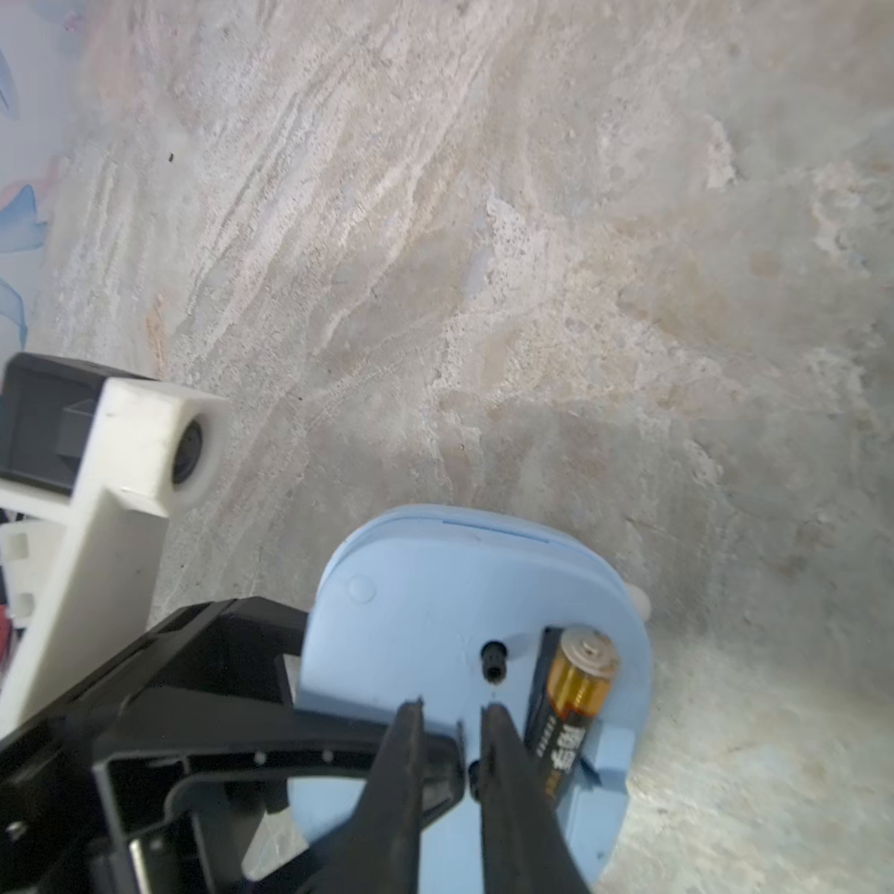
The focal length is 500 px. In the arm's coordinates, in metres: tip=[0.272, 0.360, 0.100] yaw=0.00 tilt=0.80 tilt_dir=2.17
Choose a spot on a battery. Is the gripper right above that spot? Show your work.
Battery: pixel (582, 672)
Going straight down, the gripper lands at: (523, 694)
Offset right in the picture ≈ 0.015 m
Offset up in the picture ≈ 0.007 m
Picture right, in the arm's axes = (cos(yaw), sin(yaw)) = (cos(0.00), sin(0.00)) = (1.000, 0.000)
Picture up, in the arm's axes = (-sin(yaw), cos(yaw)) = (0.000, 1.000)
Move = offset right * picture right + offset up * picture up = 0.015 * (1.000, 0.000) + 0.007 * (0.000, 1.000) = (0.015, 0.007) m
New position = tip + move = (0.272, 0.360) + (0.015, 0.007) = (0.287, 0.367) m
Distance to move = sqrt(0.015^2 + 0.007^2) = 0.017 m
Lined up (within 0.02 m)? 0.017 < 0.02, so yes
